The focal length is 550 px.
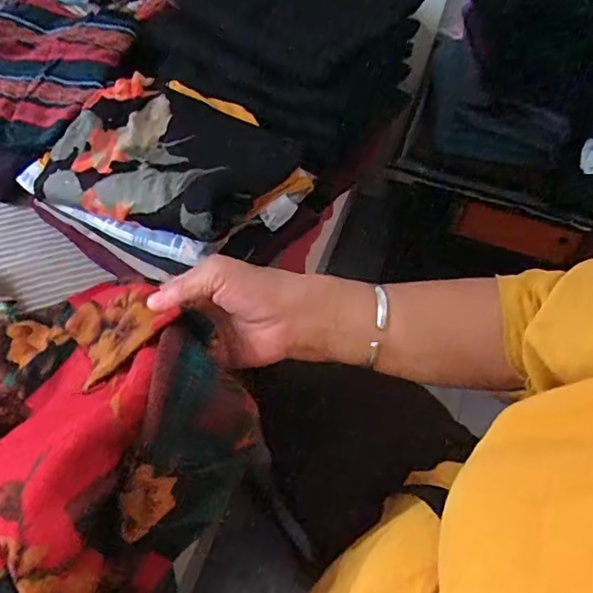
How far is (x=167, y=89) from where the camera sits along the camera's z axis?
593 mm

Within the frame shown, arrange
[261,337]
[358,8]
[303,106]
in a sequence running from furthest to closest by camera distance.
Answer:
[303,106] → [358,8] → [261,337]

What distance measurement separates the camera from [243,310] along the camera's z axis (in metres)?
0.39

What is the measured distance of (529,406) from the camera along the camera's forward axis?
299 mm

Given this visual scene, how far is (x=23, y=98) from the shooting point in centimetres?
60.8

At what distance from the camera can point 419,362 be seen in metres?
0.41

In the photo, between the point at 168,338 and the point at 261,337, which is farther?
the point at 261,337

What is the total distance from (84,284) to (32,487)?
0.30 metres

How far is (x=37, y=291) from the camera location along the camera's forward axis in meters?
0.56

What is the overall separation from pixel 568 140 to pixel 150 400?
2.276ft

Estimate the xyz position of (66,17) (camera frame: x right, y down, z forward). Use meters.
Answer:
(-0.302, -0.365, 0.697)

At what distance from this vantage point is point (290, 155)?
0.99 meters

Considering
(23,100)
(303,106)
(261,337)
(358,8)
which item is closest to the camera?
(261,337)

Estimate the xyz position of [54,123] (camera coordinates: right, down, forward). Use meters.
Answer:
(-0.265, -0.189, 0.586)

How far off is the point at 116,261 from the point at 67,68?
0.864 feet

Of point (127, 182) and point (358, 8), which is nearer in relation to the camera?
point (127, 182)

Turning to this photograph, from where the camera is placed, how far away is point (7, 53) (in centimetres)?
64.8

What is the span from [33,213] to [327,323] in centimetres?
39.8

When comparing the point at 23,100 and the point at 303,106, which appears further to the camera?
the point at 303,106

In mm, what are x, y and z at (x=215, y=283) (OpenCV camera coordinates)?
(-56, -9, 379)

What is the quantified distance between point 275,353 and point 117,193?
23.4cm

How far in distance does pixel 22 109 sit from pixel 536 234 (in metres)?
0.70

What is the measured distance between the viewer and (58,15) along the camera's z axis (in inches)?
27.60
